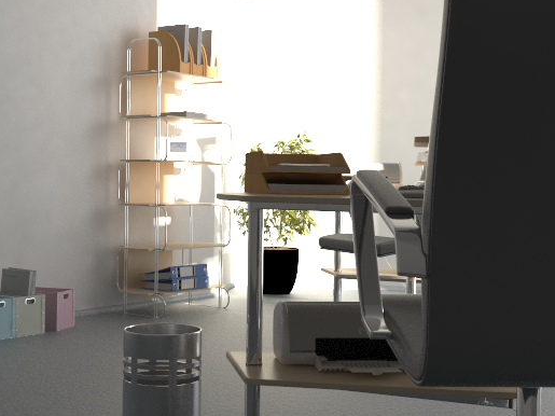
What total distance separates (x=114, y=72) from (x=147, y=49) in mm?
321

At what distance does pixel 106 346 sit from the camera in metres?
4.37

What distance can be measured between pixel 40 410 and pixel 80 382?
1.48ft

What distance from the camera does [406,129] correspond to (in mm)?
6931

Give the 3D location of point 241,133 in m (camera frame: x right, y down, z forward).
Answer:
(-0.27, -0.56, 7.10)

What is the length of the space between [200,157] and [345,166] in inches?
146

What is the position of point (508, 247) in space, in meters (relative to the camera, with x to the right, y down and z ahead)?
(0.34, 0.06, 1.42)

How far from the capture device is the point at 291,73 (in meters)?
7.04

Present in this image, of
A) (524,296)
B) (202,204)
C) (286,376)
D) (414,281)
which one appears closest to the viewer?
(524,296)

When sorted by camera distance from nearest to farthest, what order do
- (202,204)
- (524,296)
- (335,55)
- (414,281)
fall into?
(524,296) < (414,281) < (202,204) < (335,55)

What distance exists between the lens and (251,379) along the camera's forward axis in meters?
2.35

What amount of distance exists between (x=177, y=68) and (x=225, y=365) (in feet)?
6.91

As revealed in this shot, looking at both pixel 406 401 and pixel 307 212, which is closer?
pixel 406 401

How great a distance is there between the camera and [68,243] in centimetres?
527

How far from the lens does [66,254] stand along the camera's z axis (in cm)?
526

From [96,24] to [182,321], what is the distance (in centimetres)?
176

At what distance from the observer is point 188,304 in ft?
19.4

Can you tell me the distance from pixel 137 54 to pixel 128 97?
36 cm

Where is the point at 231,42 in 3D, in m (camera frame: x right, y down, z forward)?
(-0.33, -1.18, 6.78)

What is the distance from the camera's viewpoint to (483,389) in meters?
2.29

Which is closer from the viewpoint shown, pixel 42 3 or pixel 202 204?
pixel 42 3

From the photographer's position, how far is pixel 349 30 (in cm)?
697

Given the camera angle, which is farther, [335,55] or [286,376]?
[335,55]
